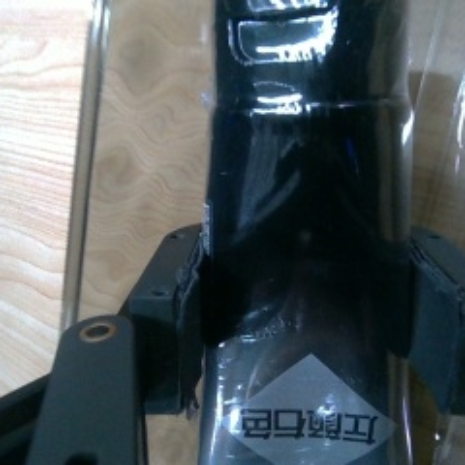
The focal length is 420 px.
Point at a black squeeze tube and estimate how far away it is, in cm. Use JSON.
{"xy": [307, 295], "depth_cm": 7.9}
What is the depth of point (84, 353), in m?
0.062
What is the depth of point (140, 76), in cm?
17.0
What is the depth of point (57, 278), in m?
0.213
